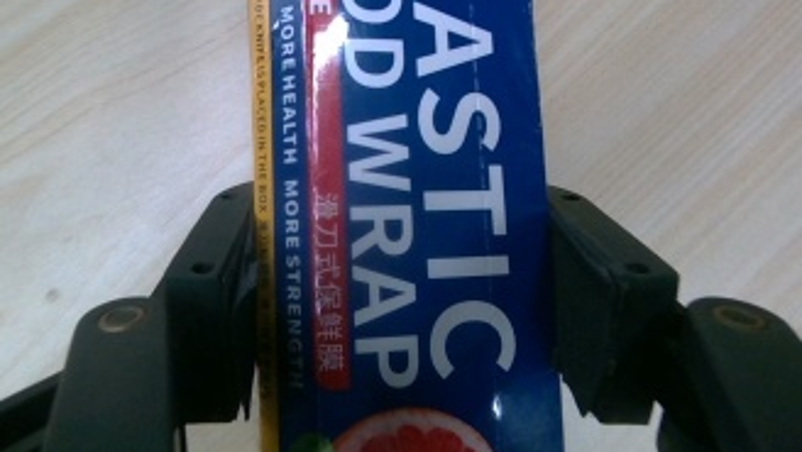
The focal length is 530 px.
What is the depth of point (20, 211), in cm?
13.8
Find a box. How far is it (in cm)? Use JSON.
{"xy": [421, 79], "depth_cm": 8.8}
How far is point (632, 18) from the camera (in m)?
0.162
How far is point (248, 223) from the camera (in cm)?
8.9
